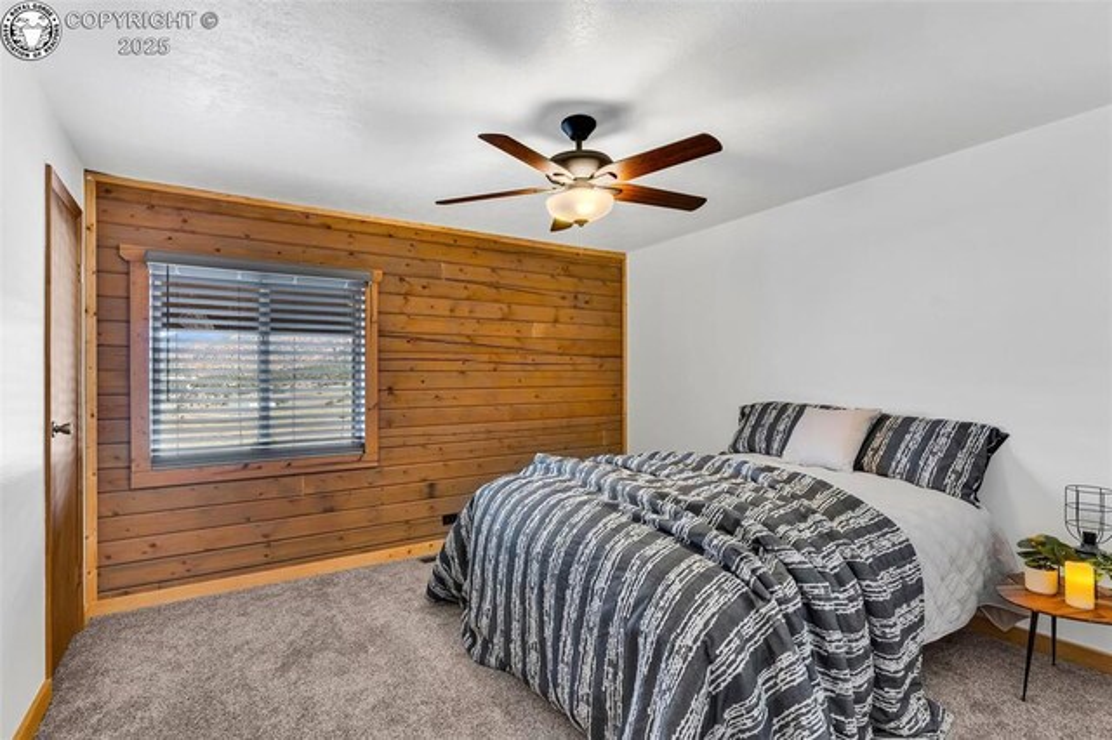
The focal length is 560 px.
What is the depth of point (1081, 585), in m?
2.20
